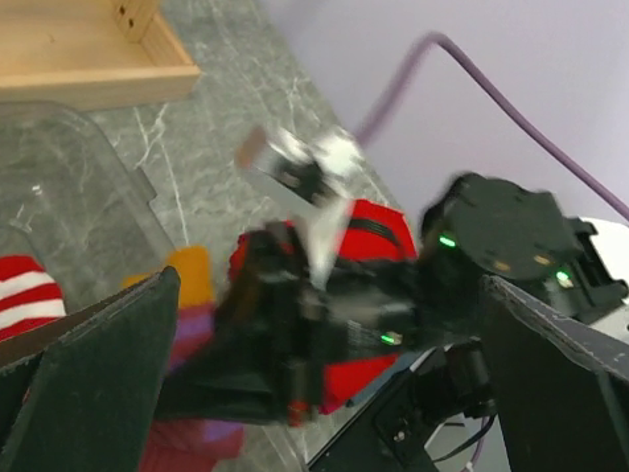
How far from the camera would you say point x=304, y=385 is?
0.277 m

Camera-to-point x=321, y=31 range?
0.946 m

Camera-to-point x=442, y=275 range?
0.258 m

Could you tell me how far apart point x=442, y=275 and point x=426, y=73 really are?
0.675 m

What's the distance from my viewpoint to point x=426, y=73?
0.853 m

